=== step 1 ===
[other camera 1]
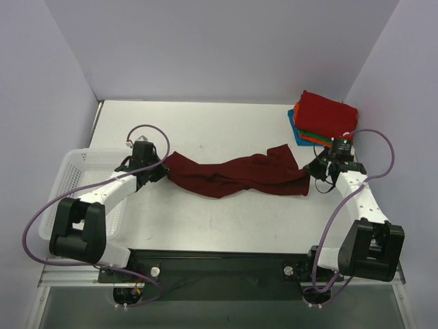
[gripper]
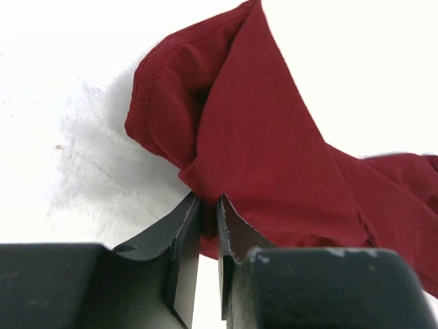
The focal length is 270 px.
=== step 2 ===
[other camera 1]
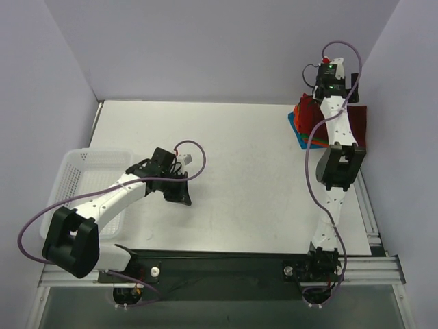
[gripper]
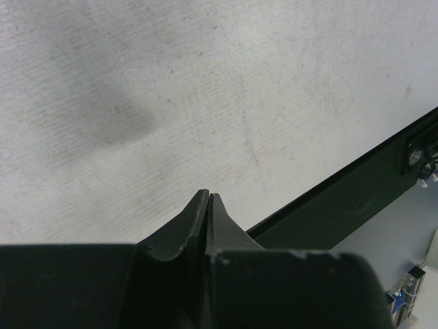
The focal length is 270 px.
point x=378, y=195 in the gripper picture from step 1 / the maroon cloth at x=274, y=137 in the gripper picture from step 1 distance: 6 inches
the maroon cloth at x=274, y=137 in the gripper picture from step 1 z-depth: 8 inches
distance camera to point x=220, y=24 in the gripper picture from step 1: 7 inches
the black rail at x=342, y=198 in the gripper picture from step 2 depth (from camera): 15 inches
